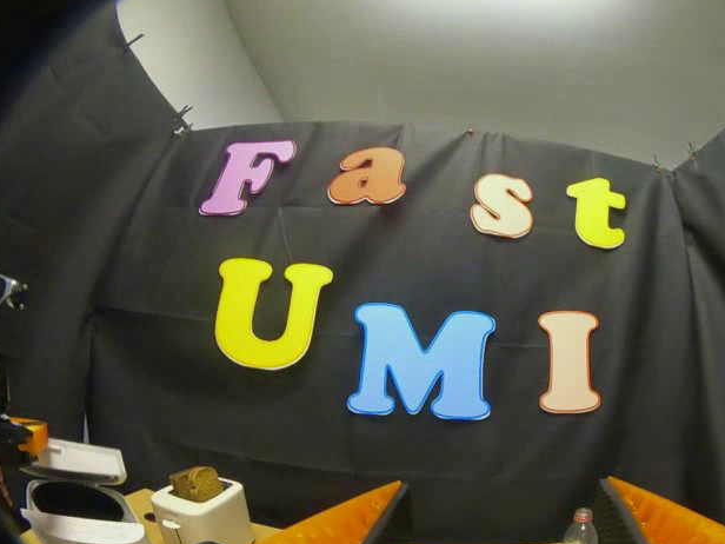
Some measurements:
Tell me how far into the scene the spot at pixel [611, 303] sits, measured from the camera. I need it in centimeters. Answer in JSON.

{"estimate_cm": 86.3}

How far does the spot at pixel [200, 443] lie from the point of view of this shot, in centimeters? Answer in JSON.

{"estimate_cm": 87.9}

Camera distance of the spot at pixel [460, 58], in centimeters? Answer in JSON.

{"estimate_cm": 191.0}

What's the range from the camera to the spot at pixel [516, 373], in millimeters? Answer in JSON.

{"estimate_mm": 850}

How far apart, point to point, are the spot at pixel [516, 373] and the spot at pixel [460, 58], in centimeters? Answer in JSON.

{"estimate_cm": 206.0}

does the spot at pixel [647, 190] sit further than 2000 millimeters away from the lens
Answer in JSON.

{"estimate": false}

